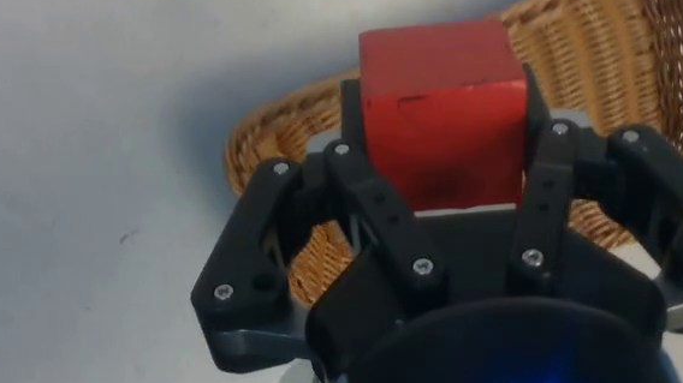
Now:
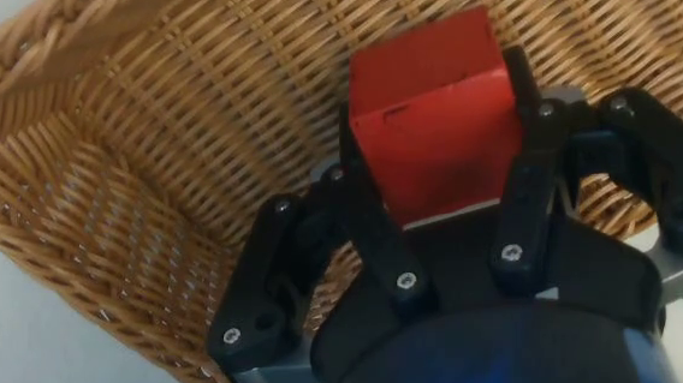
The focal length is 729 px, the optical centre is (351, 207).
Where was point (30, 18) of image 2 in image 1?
[328, 86]
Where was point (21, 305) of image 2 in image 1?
[167, 255]
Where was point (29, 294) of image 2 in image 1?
[177, 248]
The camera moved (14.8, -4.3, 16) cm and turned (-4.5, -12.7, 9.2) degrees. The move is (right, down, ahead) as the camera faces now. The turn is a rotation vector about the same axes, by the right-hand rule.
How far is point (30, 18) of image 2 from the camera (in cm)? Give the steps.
In image 1: (328, 86)
Lens distortion: small
Corrected for the turn = (328, 86) rotated by (4.5, 12.7, -9.2) degrees = (467, 16)
Disparity in x = 467 - 30 = 437 px
Pixels from centre = 467 - 351 = 116 px
Depth = (focal length * move right - pixels from centre * move ahead) / disparity = (729 * 14.8 - 116 * 16) / 437 = (10789.2 - 1856) / 437 = 8933.2 / 437 = 20.4 cm
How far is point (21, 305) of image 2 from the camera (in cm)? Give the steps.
In image 1: (167, 255)
Lens distortion: small
Corrected for the turn = (167, 255) rotated by (4.5, 12.7, -9.2) degrees = (337, 212)
Disparity in x = 337 - 21 = 316 px
Pixels from centre = 337 - 351 = -14 px
Depth = (focal length * move right - pixels from centre * move ahead) / disparity = (729 * 14.8 - (-14) * 16) / 316 = (10789.2 - (-224)) / 316 = 11013.2 / 316 = 34.9 cm
